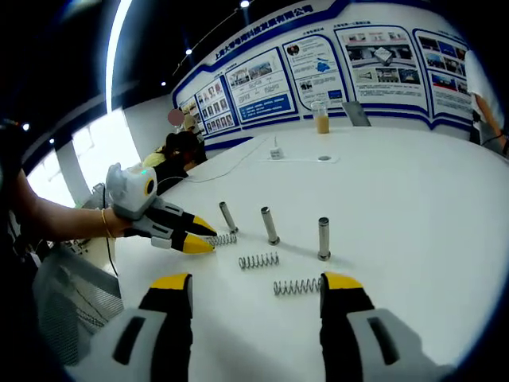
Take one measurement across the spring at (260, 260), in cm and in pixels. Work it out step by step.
Physical size ≈ 5.5 cm
Endpoints: (238, 263), (279, 258)
Apparent size = √((279 - 238)² + (263 - 258)²) = 41 px
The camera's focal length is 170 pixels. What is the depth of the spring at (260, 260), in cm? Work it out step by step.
Depth = focal length × physical size / apparent size = 170 × 5.5 / 41 = 22.8 cm
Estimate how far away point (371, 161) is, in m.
0.370
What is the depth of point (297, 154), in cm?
56.7
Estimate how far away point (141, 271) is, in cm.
23.7
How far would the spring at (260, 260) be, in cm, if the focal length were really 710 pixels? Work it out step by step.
Depth = focal length × physical size / apparent size = 710 × 5.5 / 41 = 95.2 cm
